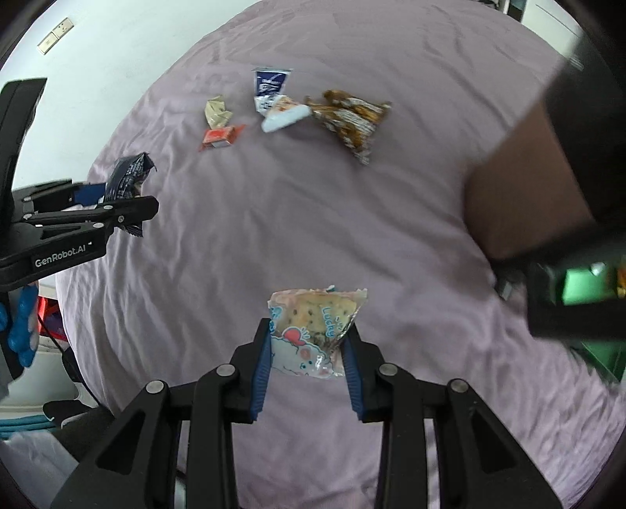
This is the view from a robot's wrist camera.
Q1. From the camera, how far is point (419, 94)?
A1. 0.221 meters

Q2. How far into the scene is point (326, 191), counting from the camera?
A2. 0.215 meters

Q3. depth check: point (247, 280) vs point (159, 160), which is farther
A3. Point (159, 160)

Q4. What's the z-distance of point (315, 152) from the camera?
A4. 0.228 meters

Q5. camera to point (199, 75) distance pls
A5. 0.320 meters

